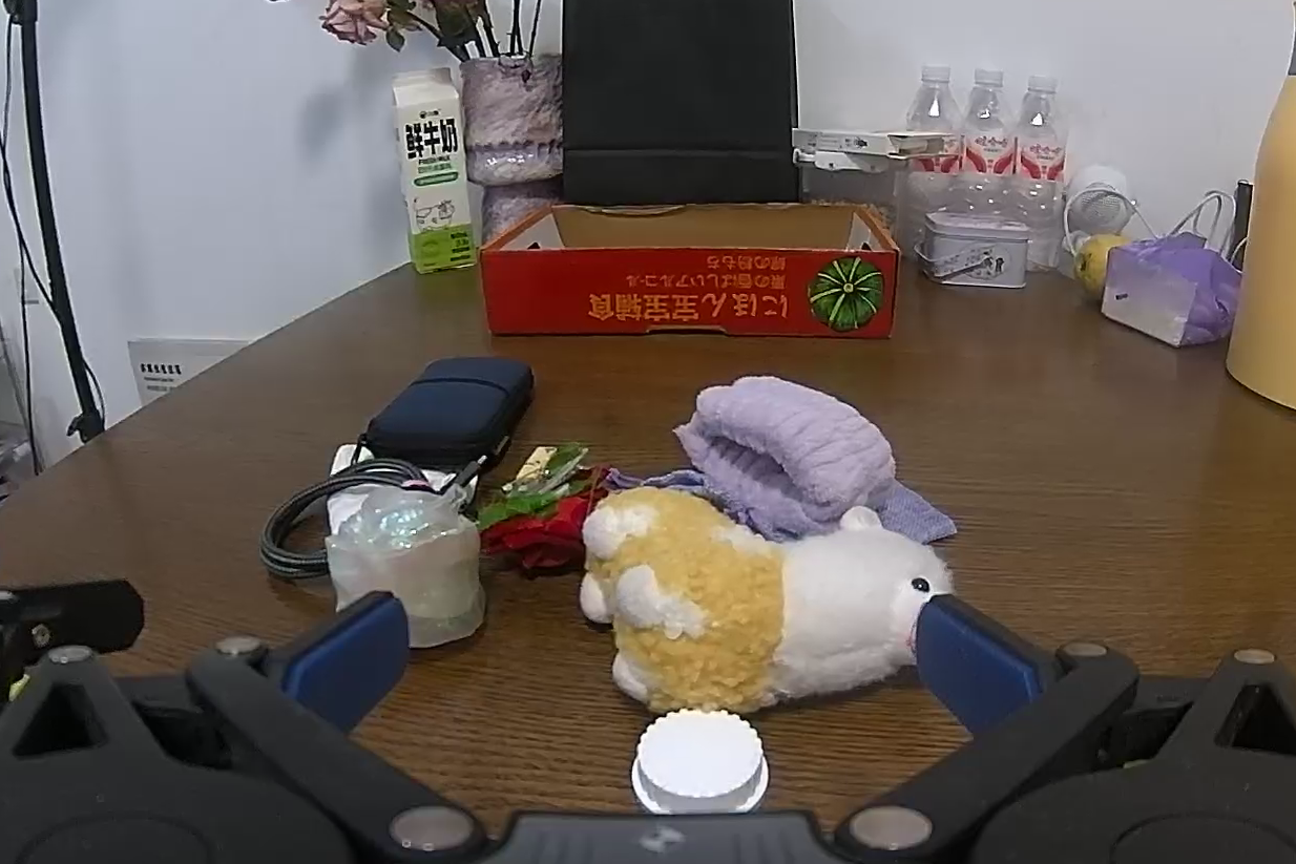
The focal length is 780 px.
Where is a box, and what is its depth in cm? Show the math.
Pixel: (741, 267)
Edges: (481, 266), (896, 271)
Size in pixels = √((896 - 481)² + (271 - 266)²) = 415 px
True size ≈ 32.2 cm
Depth = focal length · true size / size in pixels = 780 · 32.2 / 415 = 60.5 cm
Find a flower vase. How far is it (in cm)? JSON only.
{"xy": [514, 101], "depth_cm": 80.1}
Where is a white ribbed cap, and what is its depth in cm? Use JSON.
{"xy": [701, 759], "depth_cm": 21.4}
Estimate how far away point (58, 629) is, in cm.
13.6
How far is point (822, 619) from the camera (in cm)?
23.2
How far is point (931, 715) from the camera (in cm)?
24.2
